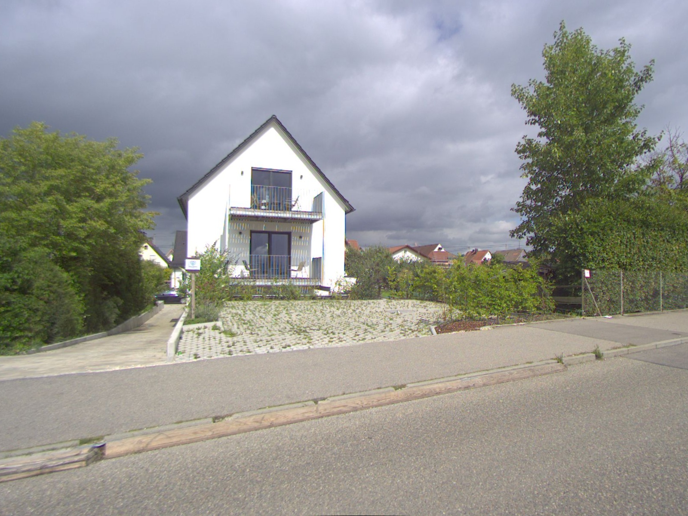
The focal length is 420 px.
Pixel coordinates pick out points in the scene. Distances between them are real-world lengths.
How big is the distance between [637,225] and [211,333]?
1270 cm

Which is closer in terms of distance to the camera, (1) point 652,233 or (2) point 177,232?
(1) point 652,233

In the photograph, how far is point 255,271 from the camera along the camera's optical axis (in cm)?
2047

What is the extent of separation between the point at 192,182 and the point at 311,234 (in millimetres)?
5917

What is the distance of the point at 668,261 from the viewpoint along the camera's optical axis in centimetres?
1398

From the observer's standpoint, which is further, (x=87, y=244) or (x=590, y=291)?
(x=87, y=244)

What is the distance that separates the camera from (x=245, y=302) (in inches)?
546

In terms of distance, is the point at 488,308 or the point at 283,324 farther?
the point at 488,308

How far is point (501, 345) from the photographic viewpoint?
6.89 metres

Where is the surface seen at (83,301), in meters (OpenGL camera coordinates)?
(-9.39, -1.51, -15.73)

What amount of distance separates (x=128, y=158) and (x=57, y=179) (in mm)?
3022

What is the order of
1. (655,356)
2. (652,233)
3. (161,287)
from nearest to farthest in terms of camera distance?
1. (655,356)
2. (652,233)
3. (161,287)

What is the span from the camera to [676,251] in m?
14.2

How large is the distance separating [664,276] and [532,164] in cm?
574

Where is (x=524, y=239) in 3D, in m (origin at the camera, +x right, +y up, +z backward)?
(6.84, 0.67, -15.72)

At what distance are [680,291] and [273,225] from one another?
1697cm

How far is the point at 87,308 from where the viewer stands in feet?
54.5

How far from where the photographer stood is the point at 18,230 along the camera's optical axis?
1363 centimetres

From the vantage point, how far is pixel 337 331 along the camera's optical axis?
27.5ft

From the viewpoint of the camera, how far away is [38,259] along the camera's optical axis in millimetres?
12372

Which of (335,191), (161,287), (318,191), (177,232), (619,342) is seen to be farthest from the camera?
(177,232)

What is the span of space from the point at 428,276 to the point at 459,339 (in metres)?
10.3

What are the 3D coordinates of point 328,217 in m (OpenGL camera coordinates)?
(-0.76, 1.98, -21.55)
